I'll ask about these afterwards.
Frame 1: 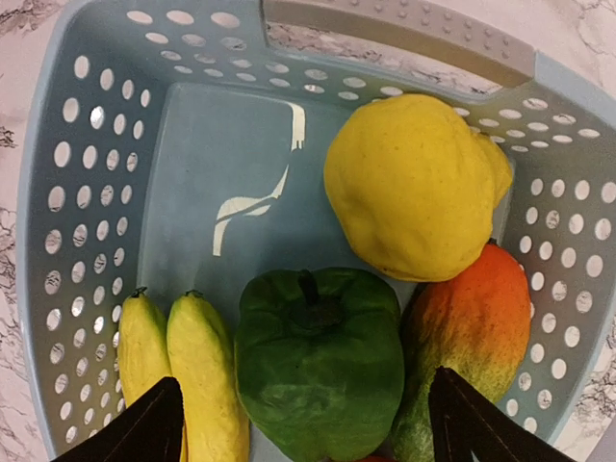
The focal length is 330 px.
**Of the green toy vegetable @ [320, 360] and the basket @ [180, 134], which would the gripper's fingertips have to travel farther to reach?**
basket

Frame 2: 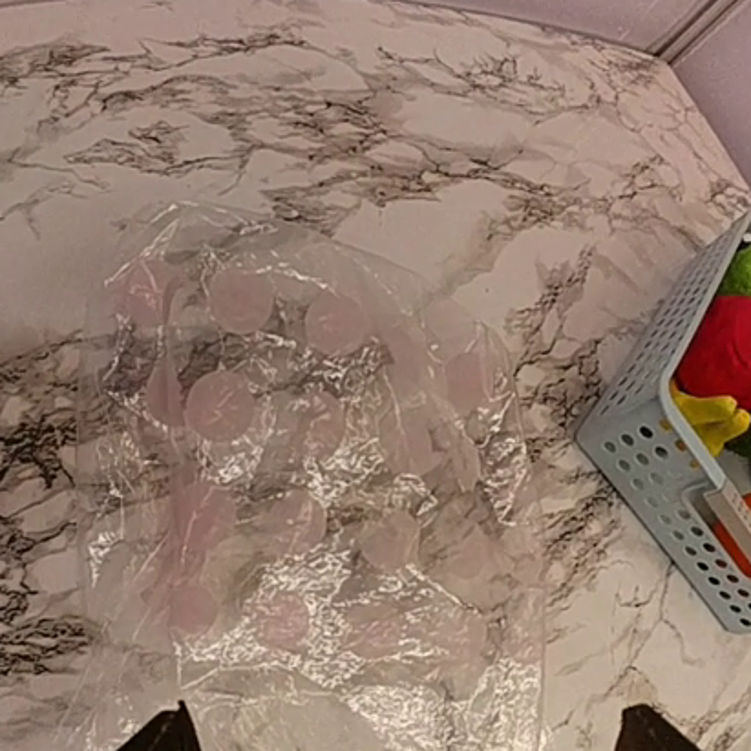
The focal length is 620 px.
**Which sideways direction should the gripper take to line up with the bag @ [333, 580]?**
left

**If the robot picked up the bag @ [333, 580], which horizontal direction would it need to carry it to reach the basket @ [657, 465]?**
right

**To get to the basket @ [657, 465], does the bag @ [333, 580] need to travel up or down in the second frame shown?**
up

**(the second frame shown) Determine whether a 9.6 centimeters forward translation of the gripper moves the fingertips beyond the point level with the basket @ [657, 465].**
no

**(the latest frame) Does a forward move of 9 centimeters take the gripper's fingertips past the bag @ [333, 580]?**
no

